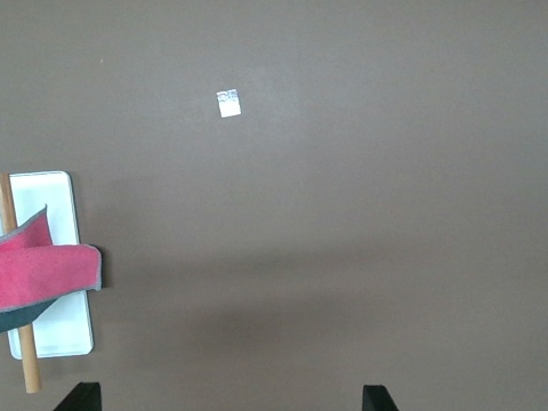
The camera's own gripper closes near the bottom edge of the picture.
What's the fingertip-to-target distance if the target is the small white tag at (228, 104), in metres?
about 0.435 metres

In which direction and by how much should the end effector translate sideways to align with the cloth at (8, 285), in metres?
0.250 metres left

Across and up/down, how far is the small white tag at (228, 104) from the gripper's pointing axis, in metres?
0.030 metres left / 0.178 metres up

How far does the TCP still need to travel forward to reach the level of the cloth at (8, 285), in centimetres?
about 28.5 centimetres

